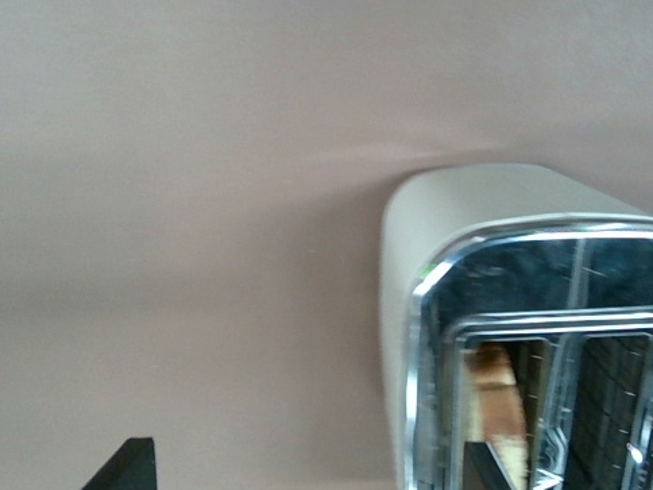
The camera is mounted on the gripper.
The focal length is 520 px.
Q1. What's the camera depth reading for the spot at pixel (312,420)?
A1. The camera sees the spot at pixel (312,420) at a depth of 47.3 centimeters.

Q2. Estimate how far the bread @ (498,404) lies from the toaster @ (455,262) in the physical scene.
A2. The real-world distance between the toaster @ (455,262) and the bread @ (498,404) is approximately 7.9 centimeters.

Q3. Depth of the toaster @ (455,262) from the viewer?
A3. The camera sees the toaster @ (455,262) at a depth of 23.7 centimeters.

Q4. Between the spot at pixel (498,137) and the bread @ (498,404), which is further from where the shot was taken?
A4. Of the bread @ (498,404) and the spot at pixel (498,137), the more distant from the viewpoint is the spot at pixel (498,137).

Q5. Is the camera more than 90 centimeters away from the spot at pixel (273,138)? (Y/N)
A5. N

